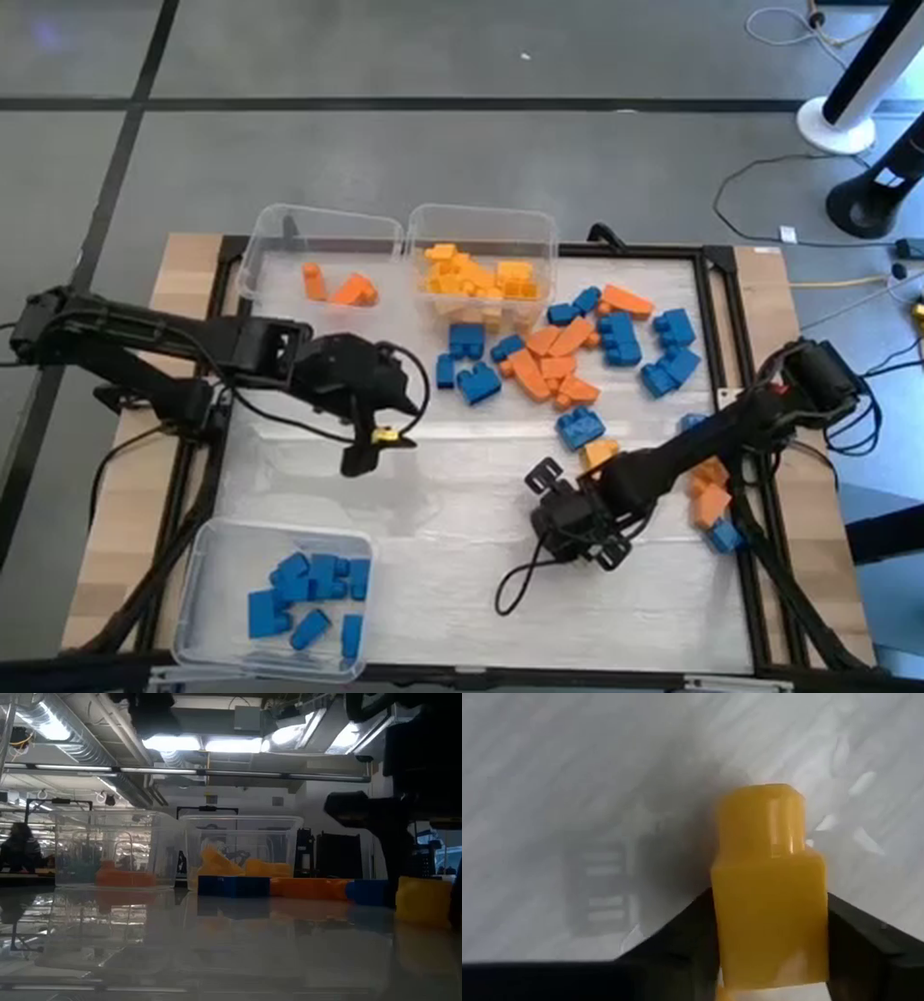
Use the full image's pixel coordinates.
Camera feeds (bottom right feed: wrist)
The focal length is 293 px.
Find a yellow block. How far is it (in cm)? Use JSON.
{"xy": [770, 908], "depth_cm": 8.1}
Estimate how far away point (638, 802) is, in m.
0.099
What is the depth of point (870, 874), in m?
0.115
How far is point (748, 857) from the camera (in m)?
0.084
